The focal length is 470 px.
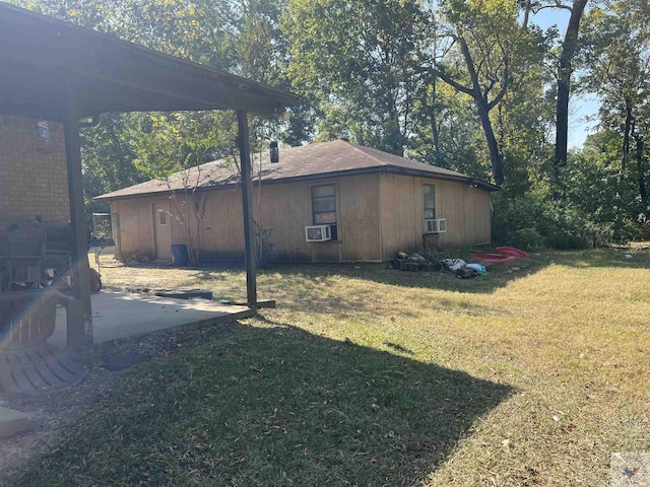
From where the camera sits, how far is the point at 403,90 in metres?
24.9

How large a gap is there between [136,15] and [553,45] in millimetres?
18135

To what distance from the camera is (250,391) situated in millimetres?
3592

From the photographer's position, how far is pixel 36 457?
8.46 feet

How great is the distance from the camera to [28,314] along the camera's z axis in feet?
12.5

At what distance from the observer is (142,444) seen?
2801 mm

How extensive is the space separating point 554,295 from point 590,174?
12553 millimetres

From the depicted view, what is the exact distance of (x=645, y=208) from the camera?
21.1 m

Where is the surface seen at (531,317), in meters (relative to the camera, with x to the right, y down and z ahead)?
(2.88, 1.03, 6.60)

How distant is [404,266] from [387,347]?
663 centimetres

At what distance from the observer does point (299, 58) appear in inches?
966

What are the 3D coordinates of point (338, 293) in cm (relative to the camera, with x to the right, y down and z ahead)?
(25, 92, 870)

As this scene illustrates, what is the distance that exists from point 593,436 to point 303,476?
6.55ft

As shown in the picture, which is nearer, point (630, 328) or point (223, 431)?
point (223, 431)

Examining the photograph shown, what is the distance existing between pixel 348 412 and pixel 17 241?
385cm

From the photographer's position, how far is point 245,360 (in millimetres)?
4156

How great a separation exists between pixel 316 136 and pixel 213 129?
1664cm

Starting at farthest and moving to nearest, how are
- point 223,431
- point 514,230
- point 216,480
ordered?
point 514,230
point 223,431
point 216,480

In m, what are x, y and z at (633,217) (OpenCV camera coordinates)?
(12.92, -1.09, 19.84)

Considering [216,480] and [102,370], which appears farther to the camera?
[102,370]

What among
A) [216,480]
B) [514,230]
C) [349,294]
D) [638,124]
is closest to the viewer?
[216,480]

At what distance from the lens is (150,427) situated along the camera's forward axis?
9.77ft
